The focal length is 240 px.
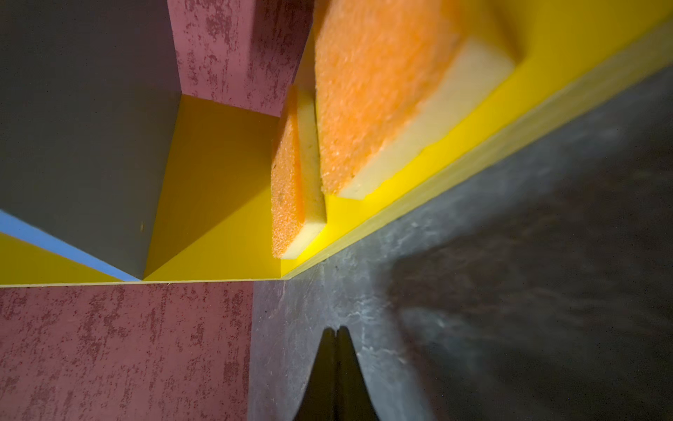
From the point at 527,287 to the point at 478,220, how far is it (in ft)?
0.06

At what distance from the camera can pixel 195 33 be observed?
1.036 ft

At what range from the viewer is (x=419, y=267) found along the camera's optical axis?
0.09m

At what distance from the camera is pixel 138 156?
0.18 m

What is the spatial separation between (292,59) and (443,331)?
15.44 inches

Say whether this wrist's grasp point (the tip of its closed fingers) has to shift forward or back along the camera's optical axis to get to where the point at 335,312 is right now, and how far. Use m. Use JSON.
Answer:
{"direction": "forward", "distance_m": 0.056}

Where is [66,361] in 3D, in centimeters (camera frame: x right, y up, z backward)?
(-49.1, -27.3, -43.6)

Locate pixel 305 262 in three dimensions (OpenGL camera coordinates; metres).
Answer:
(-0.020, -0.042, -0.181)

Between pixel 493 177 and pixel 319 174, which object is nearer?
pixel 493 177

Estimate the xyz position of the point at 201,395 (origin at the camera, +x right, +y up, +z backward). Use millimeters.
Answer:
(-272, -375, -493)

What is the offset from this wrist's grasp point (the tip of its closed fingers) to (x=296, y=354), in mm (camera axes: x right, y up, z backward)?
(-32, -79, -124)

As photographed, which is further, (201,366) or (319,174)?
(201,366)

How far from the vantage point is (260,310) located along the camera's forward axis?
0.43 m

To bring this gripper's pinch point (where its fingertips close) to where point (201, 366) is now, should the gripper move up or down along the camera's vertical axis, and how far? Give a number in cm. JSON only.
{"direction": "down", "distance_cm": 27.7}

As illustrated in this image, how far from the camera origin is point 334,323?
15.2 cm

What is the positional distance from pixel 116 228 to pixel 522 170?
20.9 centimetres

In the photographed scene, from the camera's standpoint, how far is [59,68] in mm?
94

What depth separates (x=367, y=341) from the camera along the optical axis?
0.382 feet

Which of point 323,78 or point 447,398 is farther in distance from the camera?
point 323,78

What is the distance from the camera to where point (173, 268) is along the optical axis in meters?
0.21

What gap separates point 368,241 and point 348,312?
42mm

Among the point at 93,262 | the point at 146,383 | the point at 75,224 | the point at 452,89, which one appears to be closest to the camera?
the point at 452,89

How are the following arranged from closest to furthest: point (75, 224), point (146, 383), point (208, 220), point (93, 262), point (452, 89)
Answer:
point (452, 89) → point (75, 224) → point (93, 262) → point (208, 220) → point (146, 383)

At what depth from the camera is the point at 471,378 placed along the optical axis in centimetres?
6.8

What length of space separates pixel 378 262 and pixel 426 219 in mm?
35

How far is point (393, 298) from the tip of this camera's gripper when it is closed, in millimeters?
31
